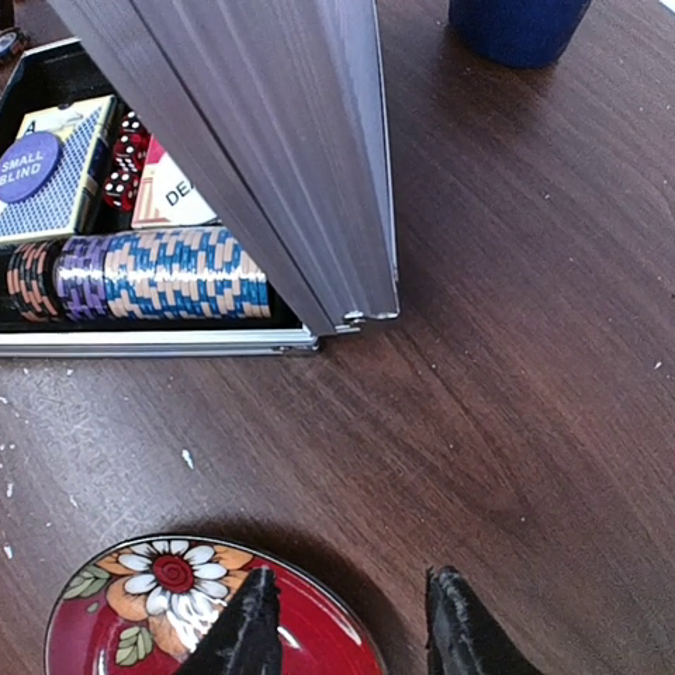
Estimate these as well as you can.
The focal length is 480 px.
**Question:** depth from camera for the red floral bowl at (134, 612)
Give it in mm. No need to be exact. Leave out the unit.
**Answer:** 171

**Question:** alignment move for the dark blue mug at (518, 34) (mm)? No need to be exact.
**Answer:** 98 to the right, 156 up

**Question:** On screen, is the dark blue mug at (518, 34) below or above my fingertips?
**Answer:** above

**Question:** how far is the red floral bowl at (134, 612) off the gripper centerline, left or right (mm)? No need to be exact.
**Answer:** 95 to the left

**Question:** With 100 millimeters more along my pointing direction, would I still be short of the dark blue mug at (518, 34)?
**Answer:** yep

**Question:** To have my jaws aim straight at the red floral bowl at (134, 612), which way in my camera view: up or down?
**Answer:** down

